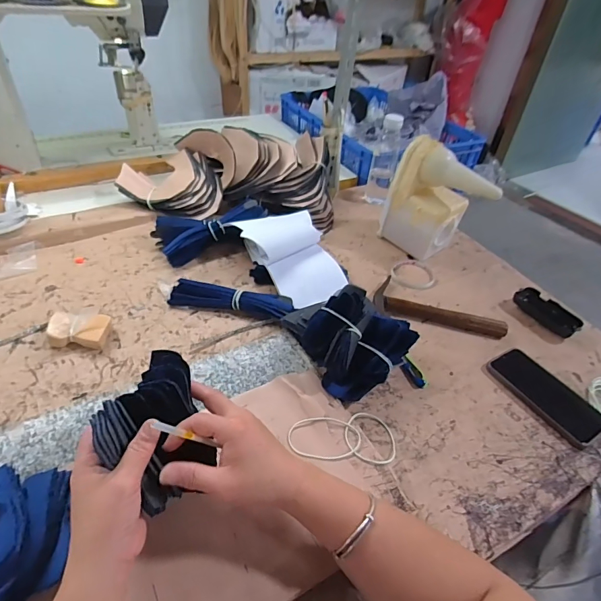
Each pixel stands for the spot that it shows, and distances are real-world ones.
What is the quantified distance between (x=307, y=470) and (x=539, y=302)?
570mm

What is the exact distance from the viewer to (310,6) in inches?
77.07

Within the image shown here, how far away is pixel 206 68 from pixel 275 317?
2077mm

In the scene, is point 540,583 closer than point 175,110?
Yes

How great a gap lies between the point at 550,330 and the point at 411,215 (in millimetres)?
315

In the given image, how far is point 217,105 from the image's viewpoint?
2.274m

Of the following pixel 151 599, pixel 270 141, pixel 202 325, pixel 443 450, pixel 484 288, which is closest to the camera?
pixel 151 599

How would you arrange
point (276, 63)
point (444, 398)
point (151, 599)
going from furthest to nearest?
point (276, 63) → point (444, 398) → point (151, 599)

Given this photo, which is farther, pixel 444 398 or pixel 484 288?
pixel 484 288

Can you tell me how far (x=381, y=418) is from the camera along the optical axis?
0.518 m

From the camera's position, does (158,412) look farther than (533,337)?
No

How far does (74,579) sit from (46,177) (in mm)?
835

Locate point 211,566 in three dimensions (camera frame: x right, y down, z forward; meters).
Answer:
(-0.082, 0.246, 0.362)

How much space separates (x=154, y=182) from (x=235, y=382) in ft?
1.742

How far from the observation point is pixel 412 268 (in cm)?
76.1

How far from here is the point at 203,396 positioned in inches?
15.10

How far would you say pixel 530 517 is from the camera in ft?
1.450

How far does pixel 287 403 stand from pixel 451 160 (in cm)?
51.8

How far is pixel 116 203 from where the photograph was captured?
80.7 cm

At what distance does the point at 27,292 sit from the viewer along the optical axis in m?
0.638

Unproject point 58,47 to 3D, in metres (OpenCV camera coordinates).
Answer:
(-1.169, -1.221, 1.883)

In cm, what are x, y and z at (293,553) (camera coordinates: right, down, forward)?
(-0.7, 24.5, 37.7)

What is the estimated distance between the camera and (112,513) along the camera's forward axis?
0.304 meters
